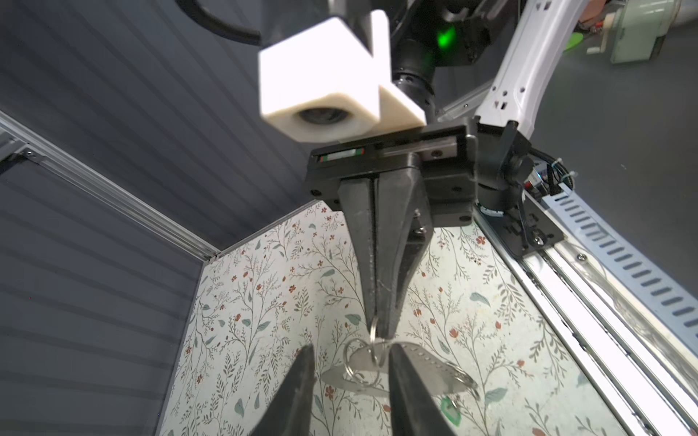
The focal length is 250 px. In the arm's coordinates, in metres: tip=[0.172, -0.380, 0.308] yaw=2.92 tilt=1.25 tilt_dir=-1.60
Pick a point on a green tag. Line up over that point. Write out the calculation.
Green tag: at (449, 409)
Going straight down, the gripper lands at: (471, 421)
Offset right in the picture: about -0.022 m
Offset up in the picture: about 0.012 m
Picture right, in the arm's axes = (cos(yaw), sin(yaw)) = (cos(2.92), sin(2.92)) = (-0.976, 0.220)
Picture up, in the arm's axes = (-sin(yaw), cos(yaw)) = (-0.220, -0.976)
Move = offset right * picture right + offset up * picture up = -0.022 * (-0.976, 0.220) + 0.012 * (-0.220, -0.976) = (0.019, -0.017) m
Target = tip + move = (0.172, -0.380) + (0.019, -0.017) = (0.191, -0.397) m
Length of the move = sqrt(0.019^2 + (-0.017)^2) = 0.025 m
Lined up before moving (within 0.02 m)? 0.025 >= 0.02, so no
